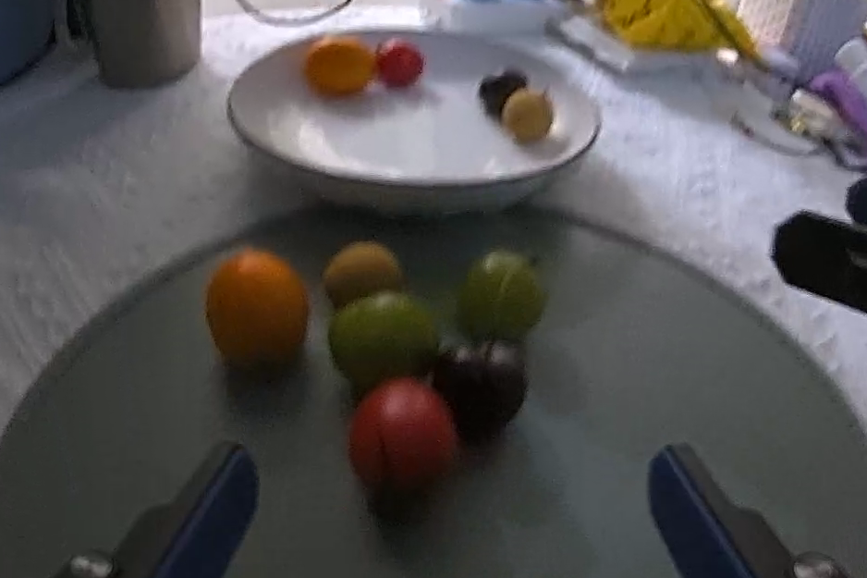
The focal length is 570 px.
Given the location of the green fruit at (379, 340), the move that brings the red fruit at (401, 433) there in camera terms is 0.3 inches left, 0.8 inches up and 1.0 inches forward.
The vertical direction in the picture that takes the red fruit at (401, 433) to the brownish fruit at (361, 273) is up.
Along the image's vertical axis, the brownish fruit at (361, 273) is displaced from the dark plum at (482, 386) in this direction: up.
